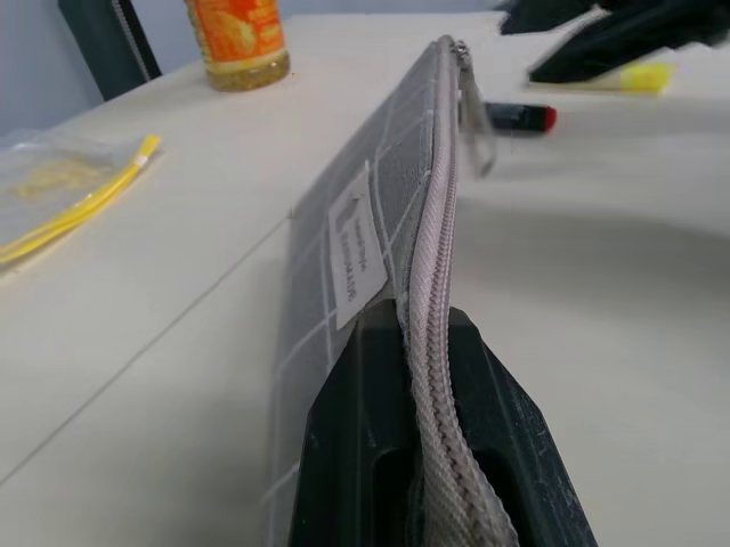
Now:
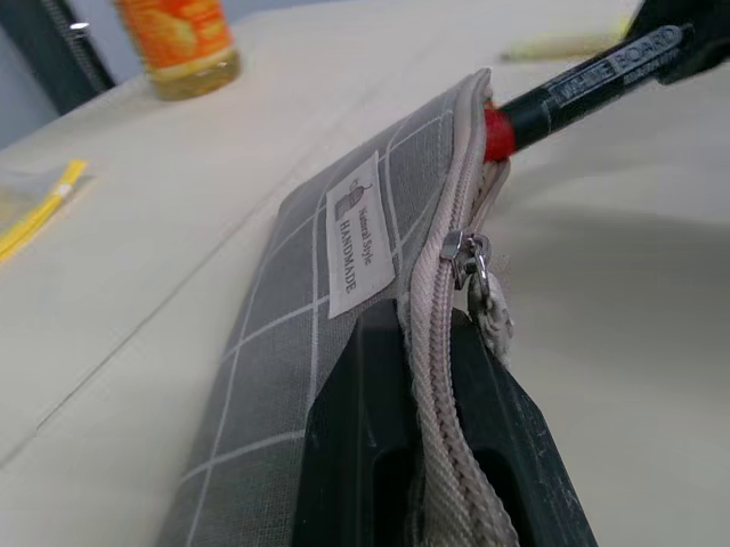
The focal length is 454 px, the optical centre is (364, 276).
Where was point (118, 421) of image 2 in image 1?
[218, 333]
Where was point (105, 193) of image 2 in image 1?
[176, 166]
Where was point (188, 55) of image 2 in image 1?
[247, 53]
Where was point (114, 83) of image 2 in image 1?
[160, 72]
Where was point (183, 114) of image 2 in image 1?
[238, 105]
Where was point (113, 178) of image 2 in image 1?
[182, 154]
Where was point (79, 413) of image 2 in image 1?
[185, 327]
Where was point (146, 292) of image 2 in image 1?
[227, 246]
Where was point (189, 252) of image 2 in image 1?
[260, 218]
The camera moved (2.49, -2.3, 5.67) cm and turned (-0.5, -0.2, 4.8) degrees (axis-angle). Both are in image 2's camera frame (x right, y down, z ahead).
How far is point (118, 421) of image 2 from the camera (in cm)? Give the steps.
Match in image 1: (218, 333)
Lens distortion: small
Without the rotation = (218, 333) rotated by (0.5, 0.2, -4.8) degrees = (225, 341)
Disparity in x = 225 - 118 = 107 px
Pixels from centre = 225 - 364 = -139 px
Depth = (focal length × move right - pixels from centre × move ahead) / disparity = (454 × 2.49 - (-139) × 5.67) / 107 = (1130.46 - (-788.13)) / 107 = 1918.59 / 107 = 17.9 cm
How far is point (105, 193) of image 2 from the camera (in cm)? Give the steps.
Match in image 1: (176, 166)
Lens distortion: small
Without the rotation = (176, 166) rotated by (0.5, 0.2, -4.8) degrees = (169, 178)
Disparity in x = 169 - 105 = 64 px
Pixels from centre = 169 - 364 = -195 px
Depth = (focal length × move right - pixels from centre × move ahead) / disparity = (454 × 2.49 - (-195) × 5.67) / 64 = (1130.46 - (-1105.65)) / 64 = 2236.11 / 64 = 34.9 cm
